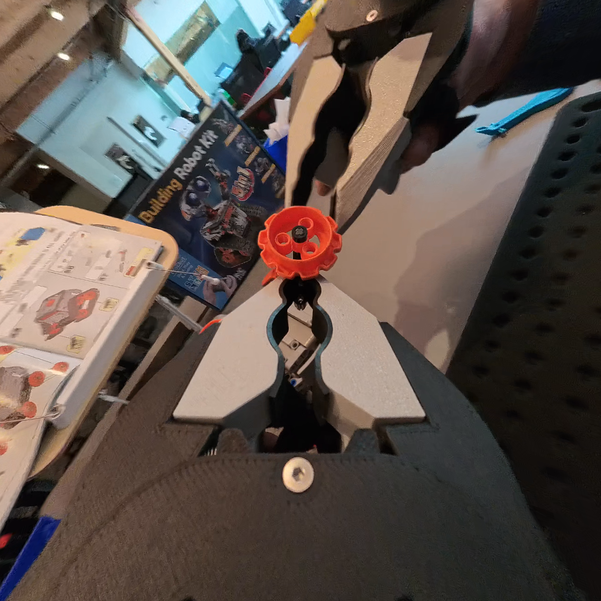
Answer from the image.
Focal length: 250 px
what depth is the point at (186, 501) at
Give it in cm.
Approx. 5 cm
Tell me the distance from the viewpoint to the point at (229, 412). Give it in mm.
Approx. 64 mm
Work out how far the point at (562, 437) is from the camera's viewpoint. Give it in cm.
Approx. 15 cm
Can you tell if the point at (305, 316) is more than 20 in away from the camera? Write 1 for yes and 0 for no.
0
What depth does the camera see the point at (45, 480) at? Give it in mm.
Approx. 1918 mm
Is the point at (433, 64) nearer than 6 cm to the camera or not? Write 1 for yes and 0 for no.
0
